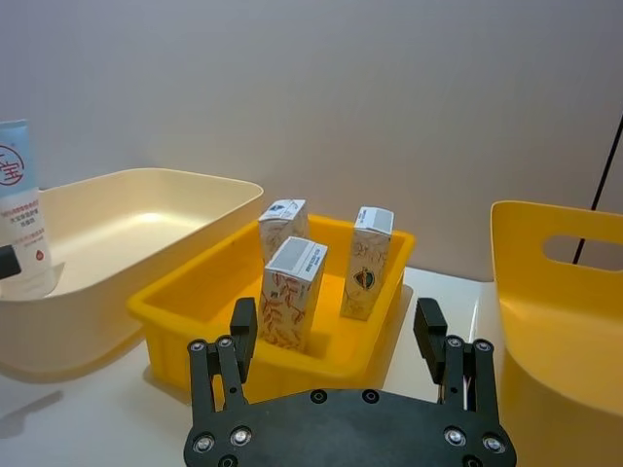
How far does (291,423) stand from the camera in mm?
113

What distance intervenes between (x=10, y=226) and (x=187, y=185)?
0.261m

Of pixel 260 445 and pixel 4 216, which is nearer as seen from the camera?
pixel 260 445

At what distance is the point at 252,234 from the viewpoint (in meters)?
0.426

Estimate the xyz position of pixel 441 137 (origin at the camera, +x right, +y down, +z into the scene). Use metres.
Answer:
(0.147, -0.110, 0.439)

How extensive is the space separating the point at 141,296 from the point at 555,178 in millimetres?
423

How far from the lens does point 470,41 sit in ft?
1.294

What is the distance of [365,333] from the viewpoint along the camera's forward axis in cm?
25.8

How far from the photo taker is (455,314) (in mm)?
411

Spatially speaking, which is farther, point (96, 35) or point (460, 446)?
point (96, 35)

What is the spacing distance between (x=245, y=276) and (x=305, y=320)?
0.554 feet

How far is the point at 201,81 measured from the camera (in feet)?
1.742

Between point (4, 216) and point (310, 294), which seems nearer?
point (310, 294)

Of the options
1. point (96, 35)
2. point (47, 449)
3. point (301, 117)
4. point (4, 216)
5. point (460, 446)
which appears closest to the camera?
point (460, 446)

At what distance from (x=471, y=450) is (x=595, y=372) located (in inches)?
12.56

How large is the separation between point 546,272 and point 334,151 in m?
0.281

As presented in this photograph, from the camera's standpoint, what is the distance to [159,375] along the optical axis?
30.1 cm

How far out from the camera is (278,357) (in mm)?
230

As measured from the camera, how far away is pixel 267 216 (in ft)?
1.189

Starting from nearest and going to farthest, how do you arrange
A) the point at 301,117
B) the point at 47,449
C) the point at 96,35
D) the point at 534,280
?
the point at 47,449, the point at 534,280, the point at 301,117, the point at 96,35

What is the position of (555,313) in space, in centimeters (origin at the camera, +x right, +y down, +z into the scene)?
(26.1, 8.7, 41.0)

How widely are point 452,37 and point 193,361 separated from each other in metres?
0.410

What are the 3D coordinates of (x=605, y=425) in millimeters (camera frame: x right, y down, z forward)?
(114, 75, 148)
